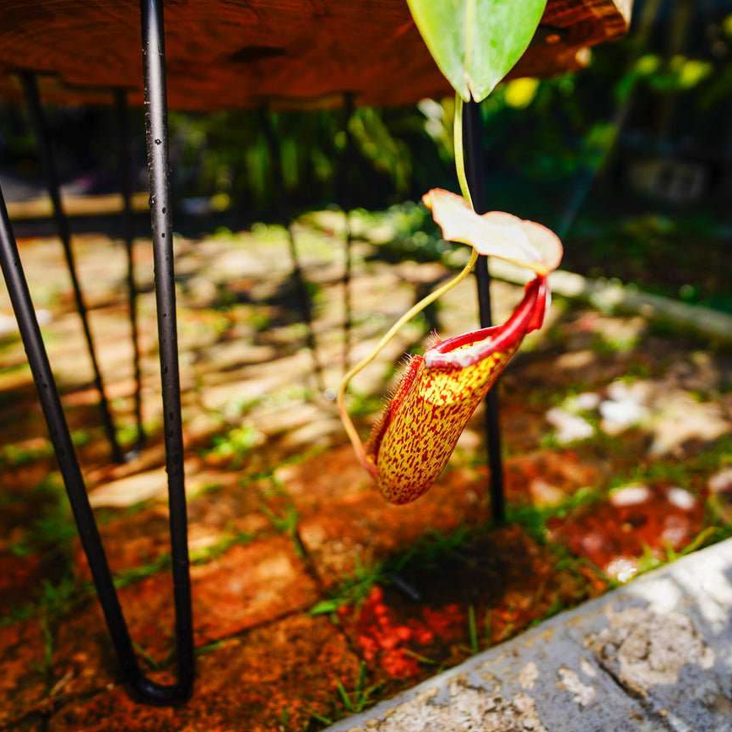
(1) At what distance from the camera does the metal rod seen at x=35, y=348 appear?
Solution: approx. 34.4 cm
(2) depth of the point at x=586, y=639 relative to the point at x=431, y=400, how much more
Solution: approx. 10.8 cm
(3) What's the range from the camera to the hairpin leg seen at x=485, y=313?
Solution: approx. 48.7 cm
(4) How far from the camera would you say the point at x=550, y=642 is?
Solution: approx. 43.6 cm
